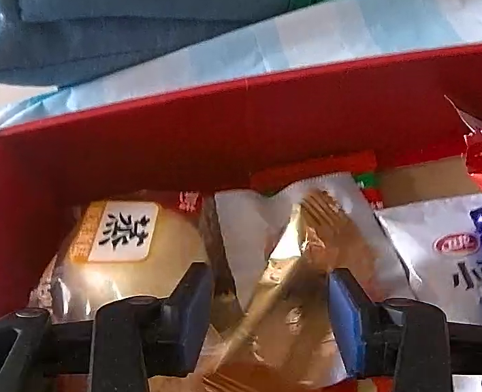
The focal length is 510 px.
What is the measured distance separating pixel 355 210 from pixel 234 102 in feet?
0.222

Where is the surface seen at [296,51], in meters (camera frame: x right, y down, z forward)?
(0.031, -0.081, 0.279)

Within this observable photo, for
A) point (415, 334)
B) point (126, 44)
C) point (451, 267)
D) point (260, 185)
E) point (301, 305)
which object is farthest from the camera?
point (126, 44)

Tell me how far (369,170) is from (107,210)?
0.376 feet

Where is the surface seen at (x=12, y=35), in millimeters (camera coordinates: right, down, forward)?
(-128, -87, 252)

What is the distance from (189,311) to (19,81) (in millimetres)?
216

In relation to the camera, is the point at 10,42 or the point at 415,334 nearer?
the point at 415,334

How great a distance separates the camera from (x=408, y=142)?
22.2 centimetres

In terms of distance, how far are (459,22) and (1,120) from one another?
28.7cm

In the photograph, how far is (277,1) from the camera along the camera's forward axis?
11.33 inches

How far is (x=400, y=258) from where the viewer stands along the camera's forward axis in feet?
0.638

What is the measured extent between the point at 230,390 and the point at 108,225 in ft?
0.242

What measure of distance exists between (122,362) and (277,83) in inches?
5.23

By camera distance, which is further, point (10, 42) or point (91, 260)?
point (10, 42)

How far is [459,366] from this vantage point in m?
0.090

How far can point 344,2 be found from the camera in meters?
0.287

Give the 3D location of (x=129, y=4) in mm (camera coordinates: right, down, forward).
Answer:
(-62, -103, 259)

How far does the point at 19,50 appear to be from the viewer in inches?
10.14

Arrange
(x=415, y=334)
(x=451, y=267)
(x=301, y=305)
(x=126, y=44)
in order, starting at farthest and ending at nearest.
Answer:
(x=126, y=44), (x=451, y=267), (x=301, y=305), (x=415, y=334)

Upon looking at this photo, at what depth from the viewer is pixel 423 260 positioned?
0.619 feet

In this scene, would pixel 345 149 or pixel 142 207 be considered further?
pixel 345 149

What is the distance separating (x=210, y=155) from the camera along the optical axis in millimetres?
209

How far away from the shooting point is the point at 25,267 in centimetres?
18.9
